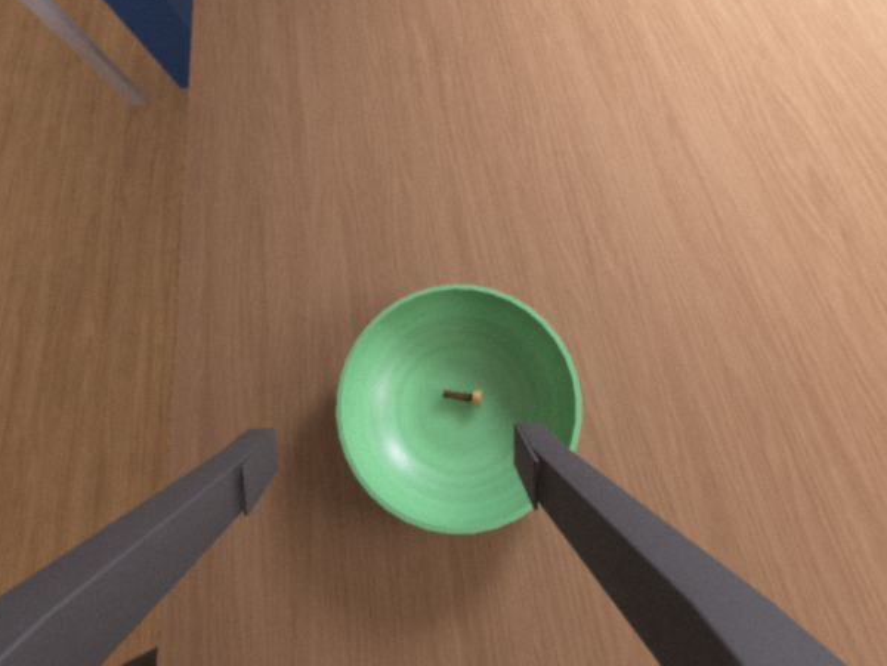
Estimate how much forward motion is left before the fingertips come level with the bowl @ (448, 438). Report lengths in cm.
About 13.3 centimeters.
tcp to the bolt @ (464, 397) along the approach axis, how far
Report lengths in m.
0.135 meters in the pointing direction.
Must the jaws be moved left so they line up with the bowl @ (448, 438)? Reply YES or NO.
NO
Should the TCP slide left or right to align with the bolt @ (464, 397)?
My answer: right.
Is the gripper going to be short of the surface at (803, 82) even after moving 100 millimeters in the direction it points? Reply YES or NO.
YES
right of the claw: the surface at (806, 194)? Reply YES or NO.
YES
